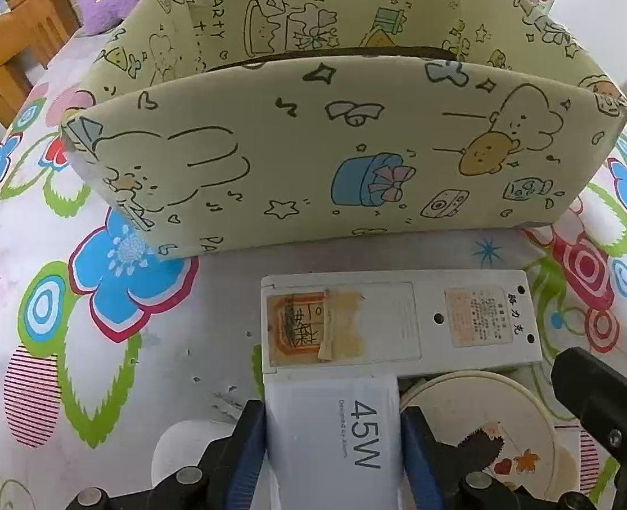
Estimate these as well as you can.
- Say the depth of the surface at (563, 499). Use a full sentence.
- From the viewpoint of this photo, the surface at (563, 499) is 4.8 cm away.
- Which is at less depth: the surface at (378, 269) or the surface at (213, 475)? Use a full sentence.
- Measured from the camera, the closer of the surface at (378, 269) and the surface at (213, 475) is the surface at (213, 475).
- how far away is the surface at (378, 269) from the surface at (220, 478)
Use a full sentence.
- The 3D distance between the surface at (220, 478) and the surface at (378, 269) comes to 11.5 cm.
